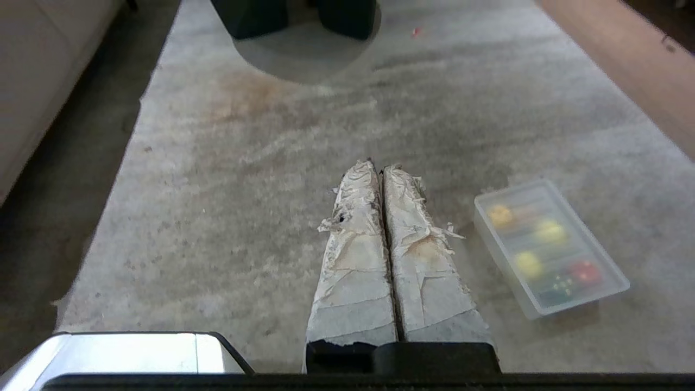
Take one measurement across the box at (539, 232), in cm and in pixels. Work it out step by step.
Physical size ≈ 26.7 cm
Edge pixels: (513, 186), (580, 304)
Apparent size = √((580 - 513)² + (304 - 186)²) = 136 px
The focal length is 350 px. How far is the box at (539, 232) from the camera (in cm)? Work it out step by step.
Distance = focal length · physical size / apparent size = 350 · 26.7 / 136 = 68.7 cm
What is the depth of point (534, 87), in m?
1.06
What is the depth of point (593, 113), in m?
0.98
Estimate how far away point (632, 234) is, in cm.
75.6
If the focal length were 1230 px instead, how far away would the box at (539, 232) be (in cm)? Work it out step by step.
Distance = focal length · physical size / apparent size = 1230 · 26.7 / 136 = 241.5 cm
